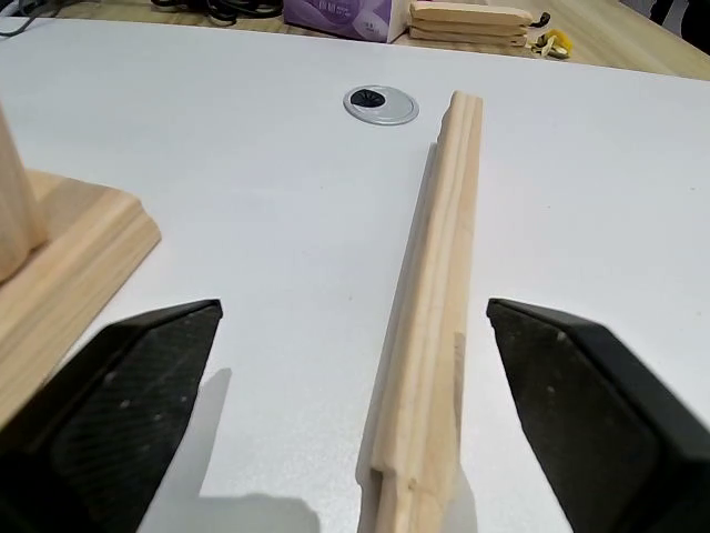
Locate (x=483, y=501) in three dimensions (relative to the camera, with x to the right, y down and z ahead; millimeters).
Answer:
(43, 72, 113)

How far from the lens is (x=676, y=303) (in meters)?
0.175

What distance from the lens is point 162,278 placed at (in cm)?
15.4

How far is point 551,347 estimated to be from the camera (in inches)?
2.75

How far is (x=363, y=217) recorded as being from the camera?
0.628 feet

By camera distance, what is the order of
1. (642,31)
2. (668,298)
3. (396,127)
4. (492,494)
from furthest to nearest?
(642,31)
(396,127)
(668,298)
(492,494)

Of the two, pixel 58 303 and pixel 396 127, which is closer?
pixel 58 303

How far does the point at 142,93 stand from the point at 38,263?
0.184m

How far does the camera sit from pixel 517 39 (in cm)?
38.2

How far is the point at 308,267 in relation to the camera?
0.542ft

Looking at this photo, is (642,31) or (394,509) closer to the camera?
(394,509)

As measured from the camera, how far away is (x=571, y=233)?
0.659 feet

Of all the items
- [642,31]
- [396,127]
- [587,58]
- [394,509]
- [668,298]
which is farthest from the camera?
[642,31]

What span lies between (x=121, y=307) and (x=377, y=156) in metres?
0.174

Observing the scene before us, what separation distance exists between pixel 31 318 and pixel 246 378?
76mm

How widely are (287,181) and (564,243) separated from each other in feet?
0.543

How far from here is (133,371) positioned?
2.46 inches

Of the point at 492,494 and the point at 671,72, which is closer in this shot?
the point at 492,494

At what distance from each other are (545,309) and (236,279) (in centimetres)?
12.6

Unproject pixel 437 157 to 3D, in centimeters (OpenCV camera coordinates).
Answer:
(4.7, -7.4, 19.3)

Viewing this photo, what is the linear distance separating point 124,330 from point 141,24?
15.90 inches

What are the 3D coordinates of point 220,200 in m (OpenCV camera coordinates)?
(-0.074, -0.047, 0.185)

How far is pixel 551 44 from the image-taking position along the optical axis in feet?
1.292
